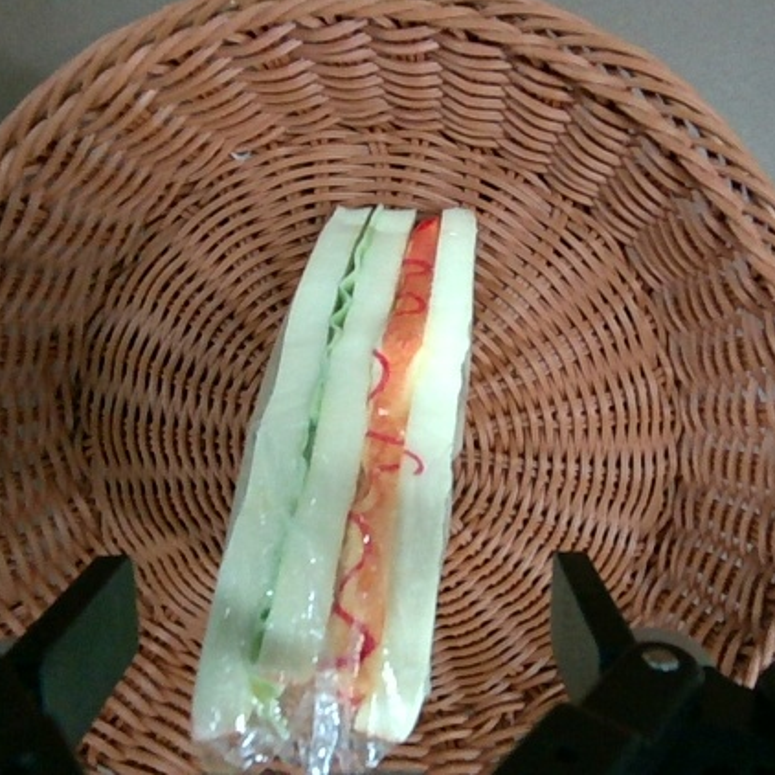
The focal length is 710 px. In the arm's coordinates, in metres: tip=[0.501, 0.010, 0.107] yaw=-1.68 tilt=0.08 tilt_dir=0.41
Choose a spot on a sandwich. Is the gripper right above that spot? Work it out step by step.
Sandwich: at (353, 500)
Where the gripper would land: (387, 571)
Error right in the image: about -0.008 m
Error up in the image: about 0.016 m
Image right, in the arm's axes = (cos(yaw), sin(yaw)) = (cos(-1.68), sin(-1.68)) = (-0.109, -0.994)
Image up, in the arm's axes = (-sin(yaw), cos(yaw)) = (0.994, -0.109)
Move = error right * image right + error up * image up = -0.008 * (-0.109, -0.994) + 0.016 * (0.994, -0.109) = (0.017, 0.006) m
Goal = tip + move = (0.501, 0.010) + (0.017, 0.006) = (0.518, 0.016) m
Distance to move = sqrt(0.017^2 + 0.006^2) = 0.018 m
Lined up (within 0.02 m)? 0.018 < 0.02, so yes
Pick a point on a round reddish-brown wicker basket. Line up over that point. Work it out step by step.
Round reddish-brown wicker basket: at (654, 353)
Where the gripper would land: (387, 571)
Error right in the image: about 0.083 m
Error up in the image: about 0.040 m
Image right, in the arm's axes = (cos(yaw), sin(yaw)) = (cos(-1.68), sin(-1.68)) = (-0.109, -0.994)
Image up, in the arm's axes = (-sin(yaw), cos(yaw)) = (0.994, -0.109)
Move = error right * image right + error up * image up = 0.083 * (-0.109, -0.994) + 0.040 * (0.994, -0.109) = (0.031, -0.087) m
Goal = tip + move = (0.501, 0.010) + (0.031, -0.087) = (0.532, -0.077) m
Distance to move = sqrt(0.031^2 + (-0.087)^2) = 0.092 m
Lined up to begin with (within 0.02 m)? 0.092 >= 0.02, so no
